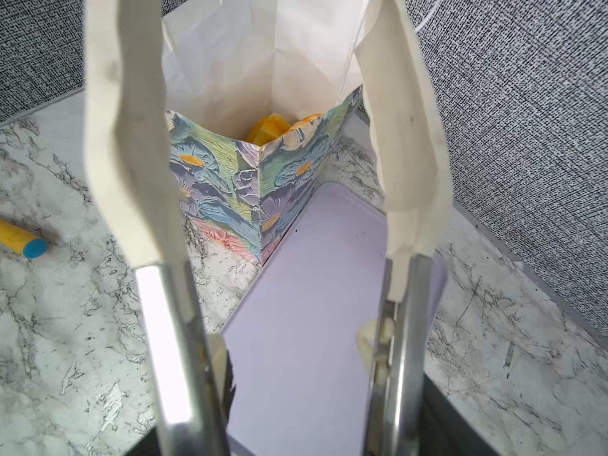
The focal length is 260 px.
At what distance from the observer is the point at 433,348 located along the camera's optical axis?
1.319 ft

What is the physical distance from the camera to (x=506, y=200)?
1.507 feet

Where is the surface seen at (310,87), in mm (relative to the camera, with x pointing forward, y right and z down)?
(338, 9, -178)

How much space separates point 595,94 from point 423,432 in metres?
0.463

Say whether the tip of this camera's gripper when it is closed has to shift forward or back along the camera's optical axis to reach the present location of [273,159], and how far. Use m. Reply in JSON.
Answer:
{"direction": "forward", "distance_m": 0.078}

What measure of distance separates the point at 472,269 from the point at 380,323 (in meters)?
0.482

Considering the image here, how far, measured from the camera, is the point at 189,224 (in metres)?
0.407

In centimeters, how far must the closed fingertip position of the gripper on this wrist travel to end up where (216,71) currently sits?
25.8

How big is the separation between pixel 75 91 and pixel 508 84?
0.763 meters

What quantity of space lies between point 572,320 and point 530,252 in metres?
0.128

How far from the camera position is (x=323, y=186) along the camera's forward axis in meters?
0.458

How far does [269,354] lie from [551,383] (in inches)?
18.27

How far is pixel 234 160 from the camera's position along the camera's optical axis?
0.180 m

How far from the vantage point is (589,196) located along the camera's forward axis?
0.370m

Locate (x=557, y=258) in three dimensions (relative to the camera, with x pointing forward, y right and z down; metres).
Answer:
(0.454, 0.468, 0.052)

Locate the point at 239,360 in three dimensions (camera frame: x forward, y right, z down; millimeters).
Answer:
(355, -86, 166)

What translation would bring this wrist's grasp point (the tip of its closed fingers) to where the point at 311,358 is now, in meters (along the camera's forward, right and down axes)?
(0.272, 0.008, 0.125)

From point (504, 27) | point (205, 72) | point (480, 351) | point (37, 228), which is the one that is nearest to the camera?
point (205, 72)

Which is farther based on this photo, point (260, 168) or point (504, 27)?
point (504, 27)

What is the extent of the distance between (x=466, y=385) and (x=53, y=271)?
0.614 metres

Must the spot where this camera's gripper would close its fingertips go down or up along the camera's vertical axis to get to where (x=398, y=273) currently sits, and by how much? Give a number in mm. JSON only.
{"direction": "up", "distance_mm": 35}

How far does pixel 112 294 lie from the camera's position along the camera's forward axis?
14.22 inches

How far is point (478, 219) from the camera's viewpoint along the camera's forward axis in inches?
20.24

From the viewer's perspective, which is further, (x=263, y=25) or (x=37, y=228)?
(x=37, y=228)

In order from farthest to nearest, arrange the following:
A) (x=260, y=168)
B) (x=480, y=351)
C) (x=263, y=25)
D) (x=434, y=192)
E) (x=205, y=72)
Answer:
(x=480, y=351) → (x=263, y=25) → (x=205, y=72) → (x=260, y=168) → (x=434, y=192)

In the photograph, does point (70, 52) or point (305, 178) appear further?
point (70, 52)

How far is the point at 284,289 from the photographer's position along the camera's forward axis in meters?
0.392
